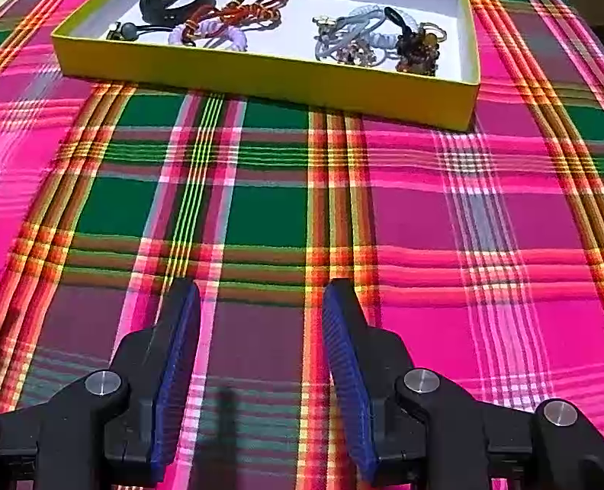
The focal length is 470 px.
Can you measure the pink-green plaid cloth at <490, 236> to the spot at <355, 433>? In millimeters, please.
Roughly 158 mm.
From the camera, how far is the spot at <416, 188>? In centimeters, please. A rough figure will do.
Roughly 23 cm.
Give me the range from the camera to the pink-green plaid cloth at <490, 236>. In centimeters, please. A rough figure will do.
Roughly 21 cm.
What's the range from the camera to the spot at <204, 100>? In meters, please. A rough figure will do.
Roughly 0.27 m.
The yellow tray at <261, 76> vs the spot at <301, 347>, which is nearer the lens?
The spot at <301, 347>.
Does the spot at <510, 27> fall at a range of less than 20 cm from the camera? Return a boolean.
False
